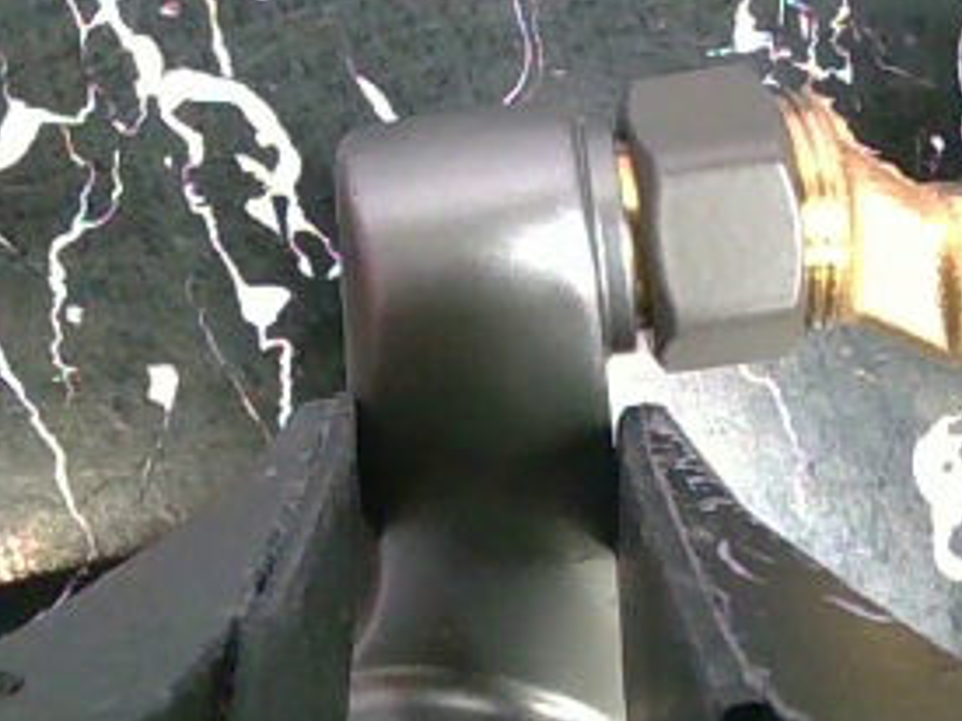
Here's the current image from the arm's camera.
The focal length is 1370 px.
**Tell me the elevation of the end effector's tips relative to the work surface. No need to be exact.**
The drop is 3 inches.

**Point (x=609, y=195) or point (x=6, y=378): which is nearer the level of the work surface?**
Point (x=6, y=378) is lower.

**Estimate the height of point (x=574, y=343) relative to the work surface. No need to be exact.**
It's 4 inches up.

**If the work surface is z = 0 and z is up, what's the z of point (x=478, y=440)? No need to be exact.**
Its height is 4 inches.

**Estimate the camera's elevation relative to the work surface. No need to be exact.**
The camera is at 9 inches.

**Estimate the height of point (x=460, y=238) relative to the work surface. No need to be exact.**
It's 4 inches up.

